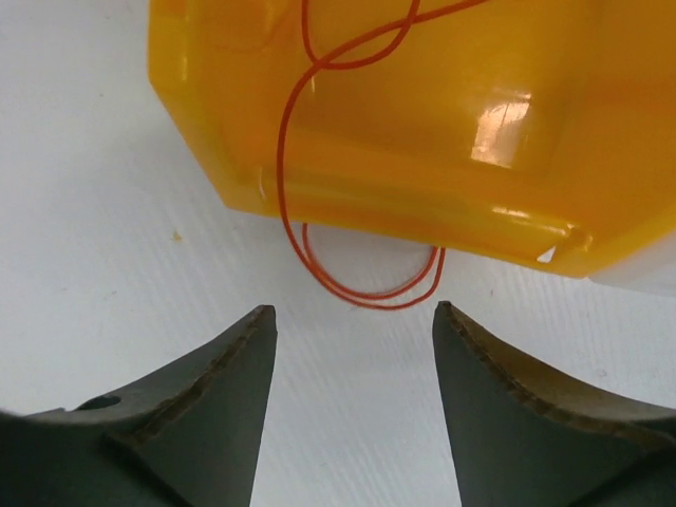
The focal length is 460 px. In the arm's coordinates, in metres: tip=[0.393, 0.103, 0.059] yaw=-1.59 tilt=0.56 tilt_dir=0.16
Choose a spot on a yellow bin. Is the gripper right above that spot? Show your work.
Yellow bin: pixel (560, 124)
Going straight down, the gripper lands at: (365, 270)
Gap right in the picture ≈ 0.069 m
Gap up in the picture ≈ 0.057 m
Picture right, in the arm's axes = (cos(yaw), sin(yaw)) = (cos(-1.59), sin(-1.59)) = (-0.019, -1.000)
Picture up, in the arm's axes = (-sin(yaw), cos(yaw)) = (1.000, -0.019)
Move = gap right * picture right + gap up * picture up = 0.069 * (-0.019, -1.000) + 0.057 * (1.000, -0.019) = (0.056, -0.070) m
Target = tip + move = (0.393, 0.103) + (0.056, -0.070) = (0.449, 0.033) m
Distance to move = sqrt(0.056^2 + (-0.070)^2) = 0.090 m
Lined up (within 0.02 m)? 0.090 >= 0.02, so no
